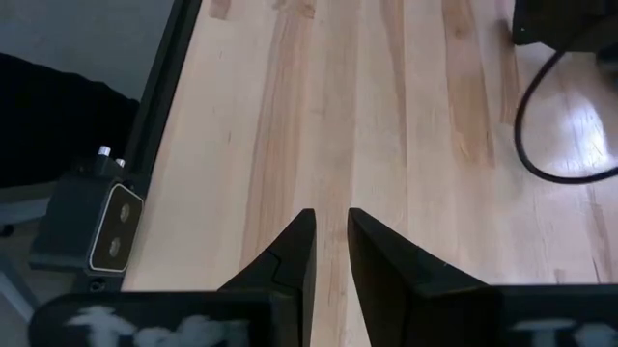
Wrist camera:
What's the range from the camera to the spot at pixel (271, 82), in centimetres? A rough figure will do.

Depth: 25 cm.

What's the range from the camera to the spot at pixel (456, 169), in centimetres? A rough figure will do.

I'd estimate 26 cm.

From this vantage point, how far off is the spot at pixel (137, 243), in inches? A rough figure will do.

Maybe 8 in.

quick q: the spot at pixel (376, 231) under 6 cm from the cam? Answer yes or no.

no

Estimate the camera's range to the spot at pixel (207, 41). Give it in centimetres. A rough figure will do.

25 cm from the camera.

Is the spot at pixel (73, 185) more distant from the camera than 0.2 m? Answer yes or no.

no

